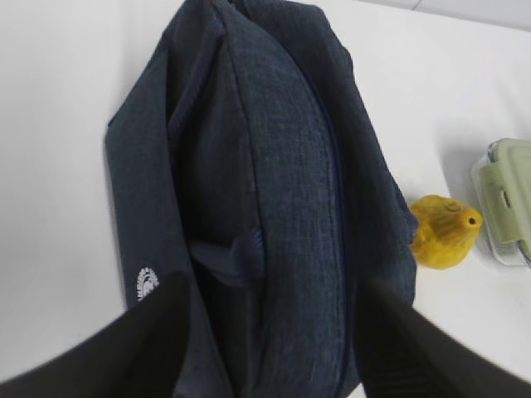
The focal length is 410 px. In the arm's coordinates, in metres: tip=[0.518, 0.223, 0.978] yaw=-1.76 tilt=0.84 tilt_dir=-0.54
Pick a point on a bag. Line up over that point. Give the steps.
Bag: pixel (255, 188)
Going straight down, the gripper lands at: (209, 325)
Gap right in the image: about 0.000 m
Gap up in the image: about 0.045 m
Image right, in the arm's axes = (cos(yaw), sin(yaw)) = (cos(-1.76), sin(-1.76)) = (-0.188, -0.982)
Image up, in the arm's axes = (-sin(yaw), cos(yaw)) = (0.982, -0.188)
Move = gap right * image right + gap up * image up = 0.000 * (-0.188, -0.982) + 0.045 * (0.982, -0.188) = (0.044, -0.008) m
New position = tip + move = (0.518, 0.223) + (0.044, -0.008) = (0.562, 0.215) m
Length of the move = sqrt(0.044^2 + (-0.008)^2) = 0.045 m
Lined up before moving (within 0.02 m)? 0.045 >= 0.02, so no
